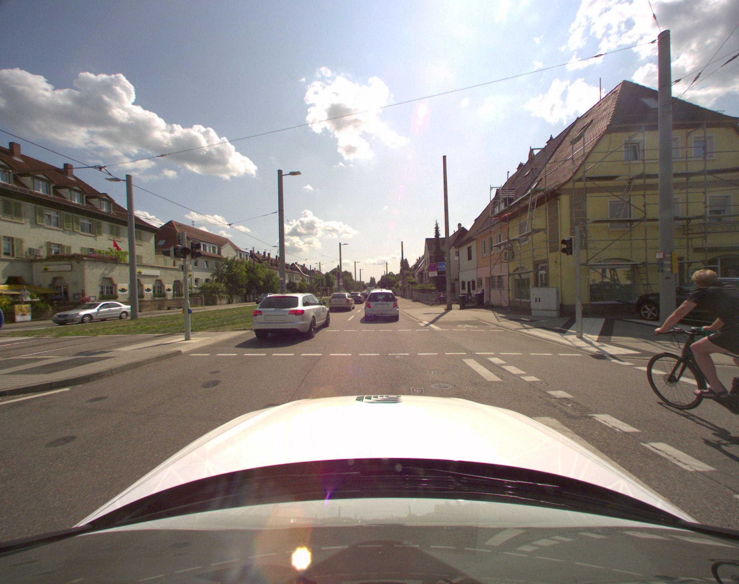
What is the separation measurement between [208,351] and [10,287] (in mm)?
28501

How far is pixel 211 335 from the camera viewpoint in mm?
9997

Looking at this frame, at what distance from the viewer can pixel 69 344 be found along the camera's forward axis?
9.19 m

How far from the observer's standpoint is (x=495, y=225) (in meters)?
20.8

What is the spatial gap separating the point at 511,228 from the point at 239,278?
43.9m

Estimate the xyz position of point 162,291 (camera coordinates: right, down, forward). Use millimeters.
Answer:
(-24800, 126, 32313)

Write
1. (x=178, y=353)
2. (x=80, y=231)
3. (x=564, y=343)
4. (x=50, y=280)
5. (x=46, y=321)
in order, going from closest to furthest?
(x=178, y=353)
(x=564, y=343)
(x=46, y=321)
(x=50, y=280)
(x=80, y=231)

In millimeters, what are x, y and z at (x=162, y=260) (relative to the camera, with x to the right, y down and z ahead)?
(-32744, -4589, 42669)

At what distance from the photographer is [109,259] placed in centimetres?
2578

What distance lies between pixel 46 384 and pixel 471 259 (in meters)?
27.8

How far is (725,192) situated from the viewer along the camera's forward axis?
13.3 meters

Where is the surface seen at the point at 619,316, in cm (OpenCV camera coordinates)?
(1050, 113, 1187)

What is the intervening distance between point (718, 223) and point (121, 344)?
24929 mm

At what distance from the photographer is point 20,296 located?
2331cm

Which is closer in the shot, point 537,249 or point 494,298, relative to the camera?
point 537,249

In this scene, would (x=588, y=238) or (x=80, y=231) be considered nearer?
(x=588, y=238)

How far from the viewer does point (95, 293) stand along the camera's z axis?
80.5 feet

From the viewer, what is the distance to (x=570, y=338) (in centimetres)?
864

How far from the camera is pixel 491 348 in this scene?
23.8 feet

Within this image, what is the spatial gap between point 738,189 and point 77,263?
44207 mm

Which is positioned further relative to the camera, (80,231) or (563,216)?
(80,231)

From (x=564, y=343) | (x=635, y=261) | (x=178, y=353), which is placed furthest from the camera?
(x=635, y=261)

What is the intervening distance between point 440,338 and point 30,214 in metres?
35.9
